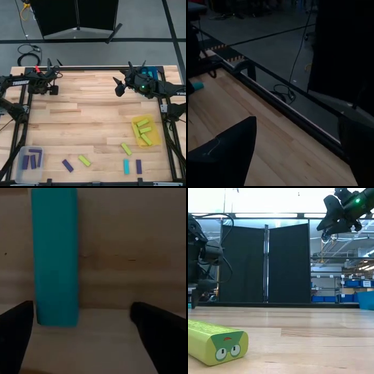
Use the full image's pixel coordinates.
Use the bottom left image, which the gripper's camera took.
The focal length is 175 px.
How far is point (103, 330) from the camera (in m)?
0.105
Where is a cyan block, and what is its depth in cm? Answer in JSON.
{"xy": [54, 255], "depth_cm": 8.9}
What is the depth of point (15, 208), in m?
0.098
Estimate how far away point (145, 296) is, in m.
0.097
